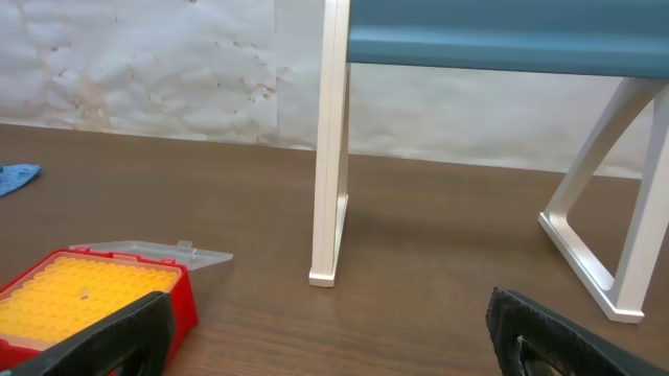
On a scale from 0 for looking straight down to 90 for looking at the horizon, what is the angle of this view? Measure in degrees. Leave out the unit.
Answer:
61
